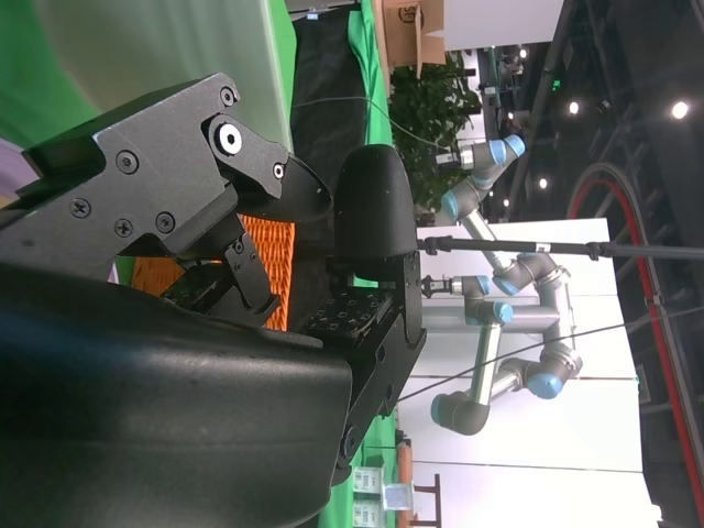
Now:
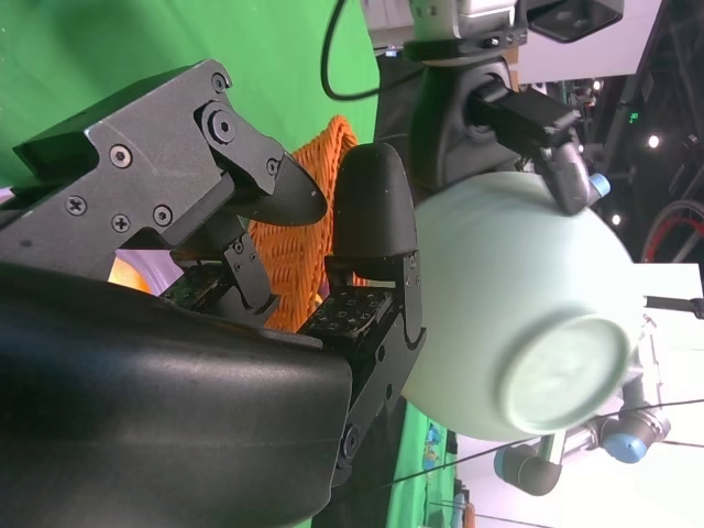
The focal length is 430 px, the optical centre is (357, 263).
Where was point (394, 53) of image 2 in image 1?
[316, 16]
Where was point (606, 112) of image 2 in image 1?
[532, 80]
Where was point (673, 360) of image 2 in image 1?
[586, 306]
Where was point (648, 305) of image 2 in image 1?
[551, 250]
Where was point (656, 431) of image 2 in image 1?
[570, 368]
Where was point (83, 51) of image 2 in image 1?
out of view
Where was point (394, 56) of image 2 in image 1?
[315, 19]
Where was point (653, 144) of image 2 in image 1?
[574, 110]
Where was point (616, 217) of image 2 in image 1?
[543, 181]
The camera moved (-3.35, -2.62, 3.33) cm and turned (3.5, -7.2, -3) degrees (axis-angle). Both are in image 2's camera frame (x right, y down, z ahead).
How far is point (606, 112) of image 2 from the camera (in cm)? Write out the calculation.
Match in image 1: (532, 80)
Lens distortion: small
With the camera's turn undone = (532, 80) rotated by (-3.5, 7.2, 3) degrees = (603, 111)
Shift in x = 603 - 606 = -3 px, too small to triangulate
Depth by eye ≈ 475.6 cm
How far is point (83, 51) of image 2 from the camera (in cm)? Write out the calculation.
Match in image 1: out of view, so can't triangulate
Depth by eye ≈ 22.9 cm
